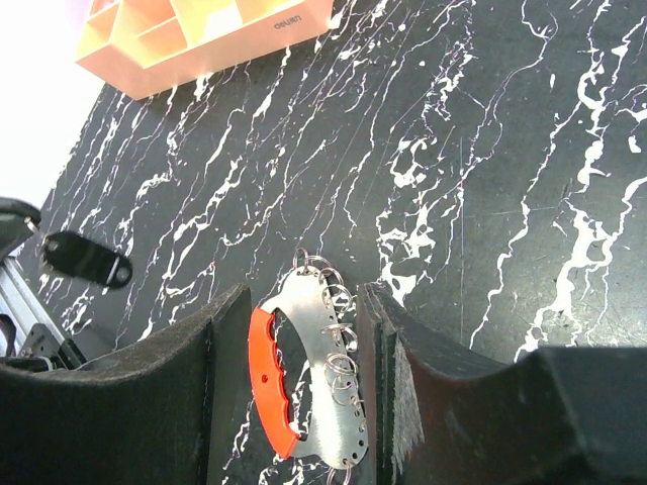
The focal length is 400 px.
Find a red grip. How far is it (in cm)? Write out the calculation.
Position in the image: (266, 373)
Endpoints: (254, 310), (284, 458)
Span in the image = √((284 - 254)² + (458 - 310)²) = 151 px
True span ≈ 11.6 cm
Distance from the camera = focal length × true span / span in the image = 400 × 11.6 / 151 = 30.7 cm
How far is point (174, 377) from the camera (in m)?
0.070
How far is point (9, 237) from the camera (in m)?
0.195
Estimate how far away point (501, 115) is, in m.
0.279
